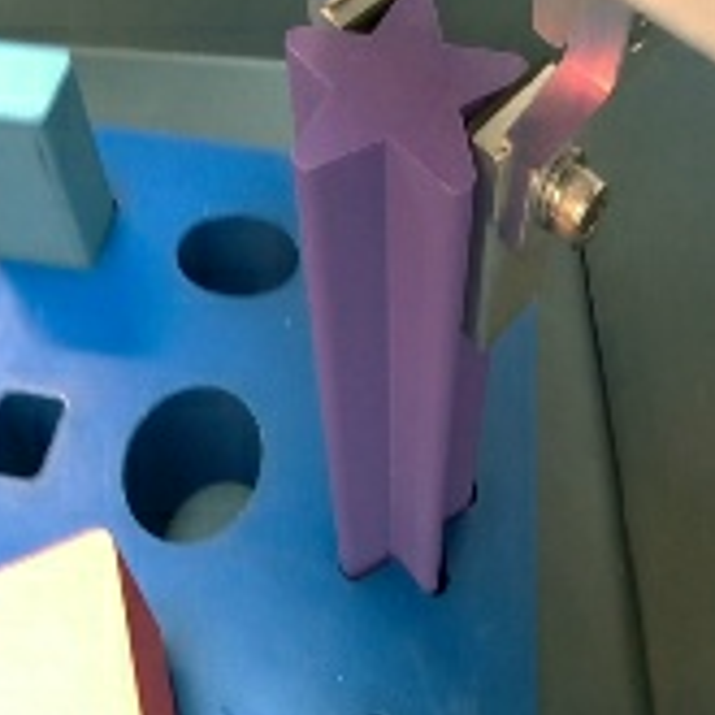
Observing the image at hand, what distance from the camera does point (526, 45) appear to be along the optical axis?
1.216 ft

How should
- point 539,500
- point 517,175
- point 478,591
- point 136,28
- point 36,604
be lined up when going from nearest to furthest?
point 517,175 → point 36,604 → point 478,591 → point 539,500 → point 136,28

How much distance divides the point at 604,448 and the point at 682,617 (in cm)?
6.5

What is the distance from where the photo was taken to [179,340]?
0.238m

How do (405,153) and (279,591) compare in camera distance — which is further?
(279,591)

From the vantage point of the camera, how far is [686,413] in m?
0.244

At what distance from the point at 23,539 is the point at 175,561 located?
4.5 centimetres

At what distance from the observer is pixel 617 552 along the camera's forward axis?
0.252 m

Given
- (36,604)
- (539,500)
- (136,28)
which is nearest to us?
(36,604)

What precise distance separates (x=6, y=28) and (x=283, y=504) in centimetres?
30.0

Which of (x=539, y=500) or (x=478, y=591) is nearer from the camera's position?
(x=478, y=591)

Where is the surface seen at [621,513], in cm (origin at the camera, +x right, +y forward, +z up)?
(10.4, 25.9, -4.6)

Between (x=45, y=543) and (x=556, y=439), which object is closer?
(x=45, y=543)

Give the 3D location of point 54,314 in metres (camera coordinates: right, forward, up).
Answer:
(-0.106, 0.244, 0.011)

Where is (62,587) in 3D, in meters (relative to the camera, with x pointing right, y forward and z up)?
(-0.065, 0.152, -0.038)

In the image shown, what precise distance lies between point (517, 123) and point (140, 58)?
335mm

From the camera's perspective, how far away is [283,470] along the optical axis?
21.4 cm

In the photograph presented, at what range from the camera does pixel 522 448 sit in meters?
0.218

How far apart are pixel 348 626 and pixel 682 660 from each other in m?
0.115

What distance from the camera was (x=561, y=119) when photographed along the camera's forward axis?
103 millimetres

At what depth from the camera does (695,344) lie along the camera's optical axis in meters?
0.251

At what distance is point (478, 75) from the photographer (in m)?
0.115

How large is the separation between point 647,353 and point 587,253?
0.196 ft
